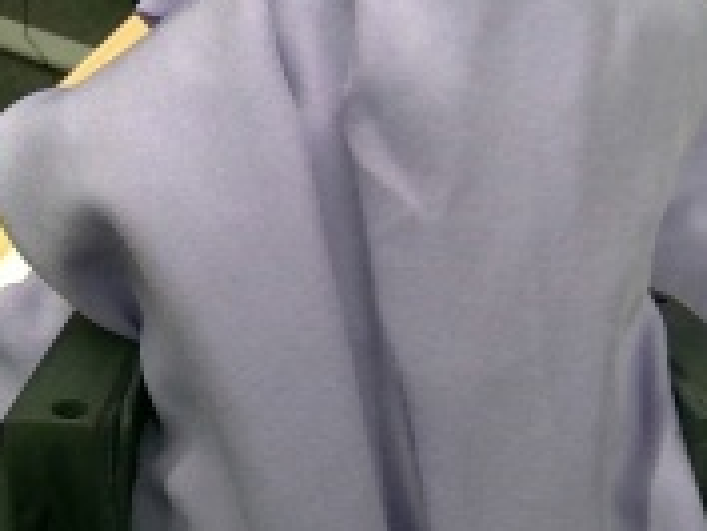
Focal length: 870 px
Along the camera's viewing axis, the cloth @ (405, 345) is 7.5 centimeters out.
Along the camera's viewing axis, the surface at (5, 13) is 188.0 centimeters out.
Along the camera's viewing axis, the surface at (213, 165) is 8.0 centimeters out.
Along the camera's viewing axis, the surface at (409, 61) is 7.8 centimeters out.
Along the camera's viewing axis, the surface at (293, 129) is 7.9 centimeters out.
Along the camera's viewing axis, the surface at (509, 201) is 7.7 centimeters out.
